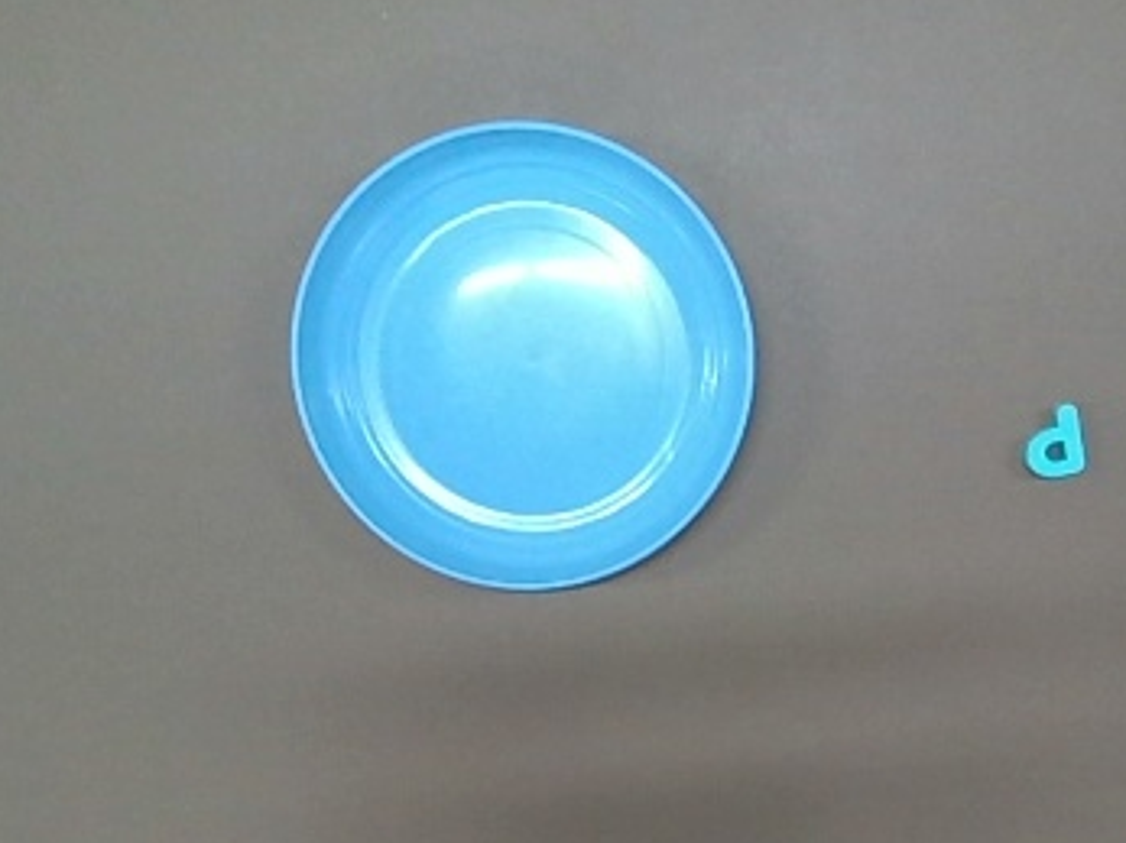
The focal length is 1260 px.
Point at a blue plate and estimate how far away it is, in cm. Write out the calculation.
Location: (527, 351)
Edges: (356, 188), (691, 523)
Span in the image = √((691 - 356)² + (523 - 188)²) = 474 px
Actual span ≈ 20.0 cm
Distance from the camera = focal length × actual span / span in the image = 1260 × 20.0 / 474 = 53.2 cm
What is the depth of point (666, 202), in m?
0.53
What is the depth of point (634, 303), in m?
0.55
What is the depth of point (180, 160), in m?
0.55
